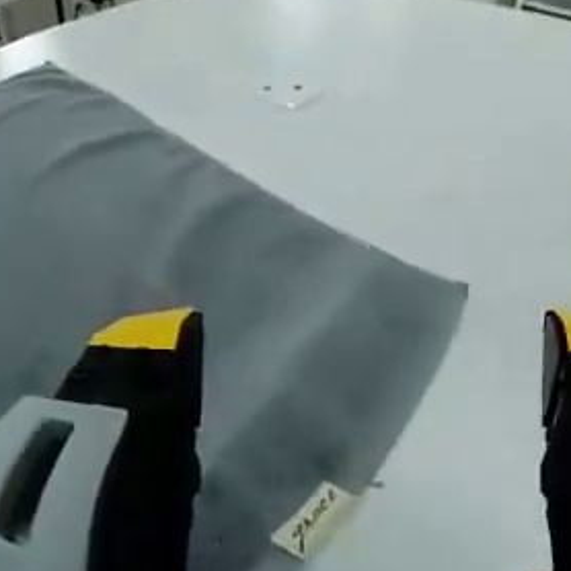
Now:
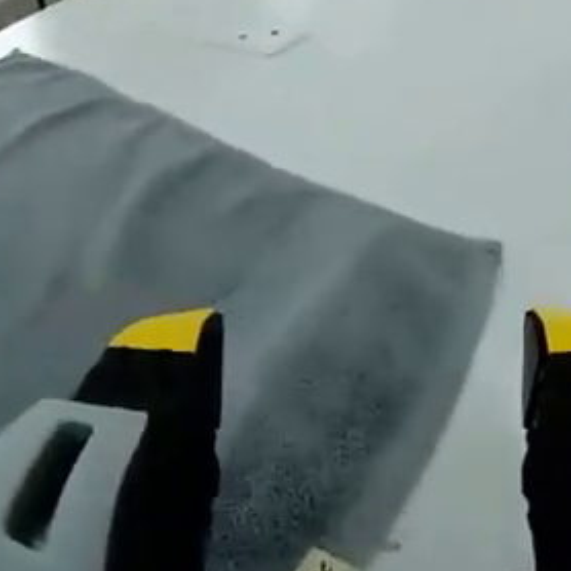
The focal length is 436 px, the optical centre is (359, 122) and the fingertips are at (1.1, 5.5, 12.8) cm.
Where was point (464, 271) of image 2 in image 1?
[439, 304]
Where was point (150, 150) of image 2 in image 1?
[190, 187]
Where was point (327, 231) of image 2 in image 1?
[335, 264]
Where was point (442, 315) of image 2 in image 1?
[418, 337]
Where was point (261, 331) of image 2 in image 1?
[279, 342]
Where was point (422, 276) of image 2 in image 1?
[406, 305]
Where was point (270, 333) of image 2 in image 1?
[286, 344]
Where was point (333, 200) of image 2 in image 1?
[342, 240]
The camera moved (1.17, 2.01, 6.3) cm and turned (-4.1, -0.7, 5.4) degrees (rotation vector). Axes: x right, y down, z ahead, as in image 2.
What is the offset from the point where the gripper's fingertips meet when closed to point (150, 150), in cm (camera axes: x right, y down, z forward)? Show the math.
In image 1: (190, 187)
Lens distortion: too large to triangulate
Estimated depth ~ 26.5 cm
Right of the camera ~ -13.8 cm
Down from the camera ~ 1.9 cm
From the fingertips = (right, down, depth) - fingertips = (-13.8, 1.9, 26.5) - (1.1, 5.5, 12.8) = (-14.9, -3.6, 13.7) cm
If I closed now, would that point be between the fingertips? no
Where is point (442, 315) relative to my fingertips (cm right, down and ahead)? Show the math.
In image 1: (418, 337)
Lens distortion: too large to triangulate
Estimated depth ~ 15.5 cm
Right of the camera ~ 3.2 cm
Down from the camera ~ 7.5 cm
From the fingertips = (right, down, depth) - fingertips = (3.2, 7.5, 15.5) - (1.1, 5.5, 12.8) = (2.1, 2.0, 2.7) cm
If I closed now, would that point be between the fingertips? no
